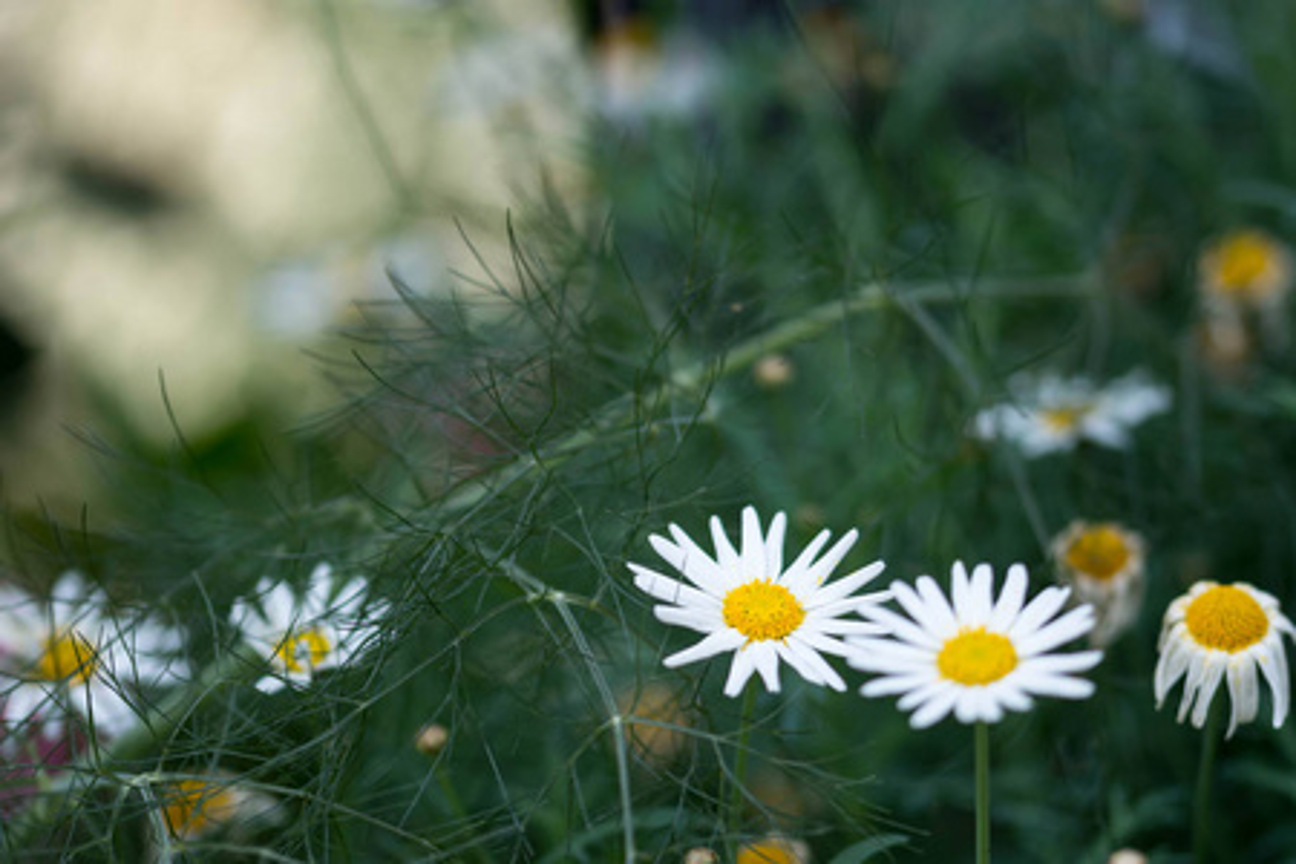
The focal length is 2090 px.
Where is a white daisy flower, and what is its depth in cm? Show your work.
Pixel: (761, 603)
Edge pixels: (632, 571), (876, 629)
Size in the image = √((876 - 632)² + (629 - 571)²) = 251 px
True size ≈ 4.2 cm
Distance = focal length · true size / size in the image = 2090 · 4.2 / 251 = 35.0 cm
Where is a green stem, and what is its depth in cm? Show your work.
Pixel: (750, 358)
Edge pixels: (439, 502), (1090, 272)
Size in the image = √((1090 - 439)² + (502 - 272)²) = 690 px
True size ≈ 15.1 cm
Distance = focal length · true size / size in the image = 2090 · 15.1 / 690 = 45.7 cm
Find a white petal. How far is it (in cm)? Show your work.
Pixel: (669, 588)
Edge pixels: (629, 565), (718, 606)
Size in the image = √((718 - 629)² + (606 - 565)²) = 98 px
True size ≈ 1.6 cm
Distance = focal length · true size / size in the image = 2090 · 1.6 / 98 = 34.1 cm
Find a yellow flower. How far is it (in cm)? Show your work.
Pixel: (1101, 574)
Edge pixels: (1084, 522), (1121, 632)
Size in the image = √((1121 - 1084)² + (632 - 522)²) = 116 px
True size ≈ 2.3 cm
Distance = focal length · true size / size in the image = 2090 · 2.3 / 116 = 41.4 cm
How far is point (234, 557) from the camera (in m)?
0.46
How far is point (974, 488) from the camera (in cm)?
47.8
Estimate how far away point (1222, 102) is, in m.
0.68
